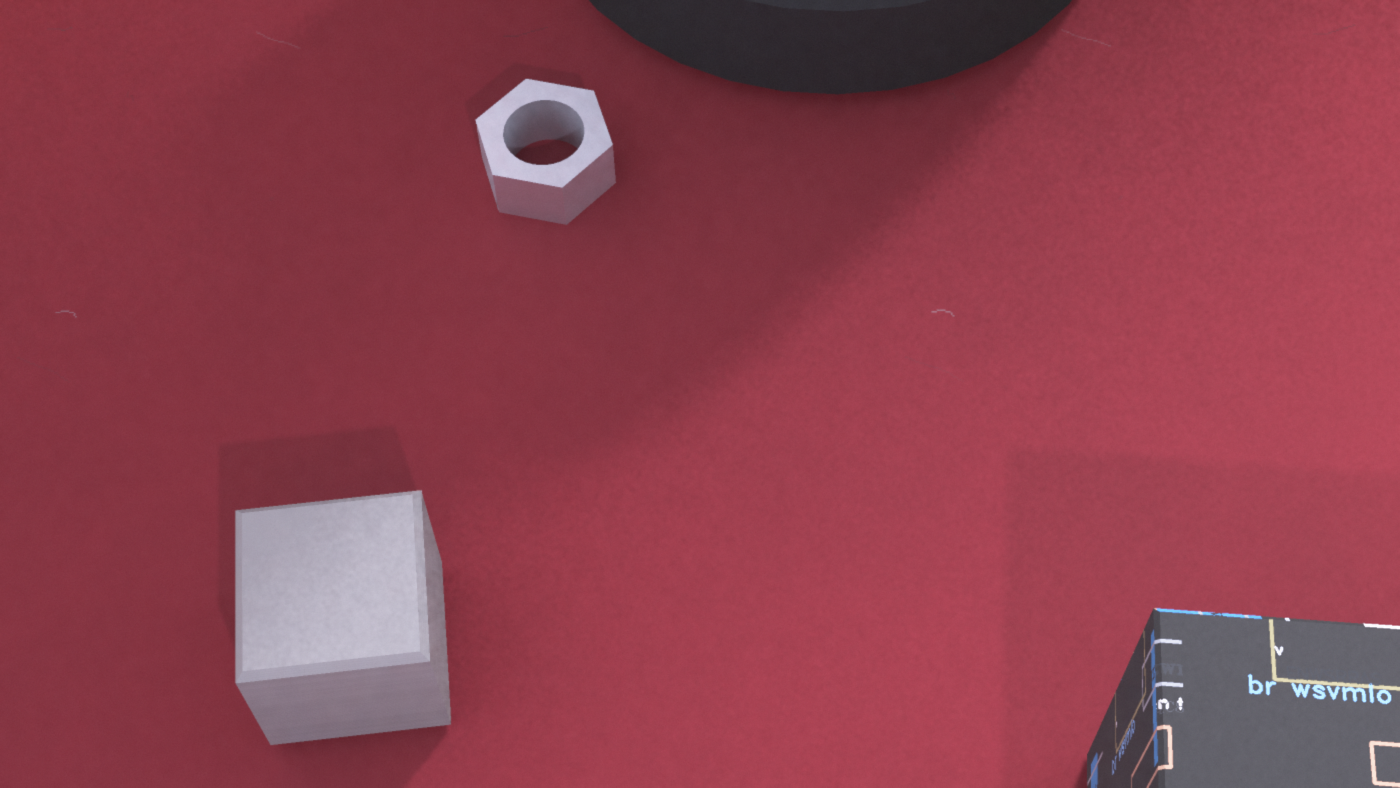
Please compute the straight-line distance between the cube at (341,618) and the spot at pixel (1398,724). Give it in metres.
0.171 m.
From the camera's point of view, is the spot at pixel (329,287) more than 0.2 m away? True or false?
True.
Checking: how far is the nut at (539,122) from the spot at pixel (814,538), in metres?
0.111 m.
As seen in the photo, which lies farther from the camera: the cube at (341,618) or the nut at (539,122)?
The nut.
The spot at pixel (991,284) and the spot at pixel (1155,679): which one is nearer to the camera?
The spot at pixel (1155,679).
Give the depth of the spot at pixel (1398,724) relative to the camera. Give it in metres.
0.295 m.
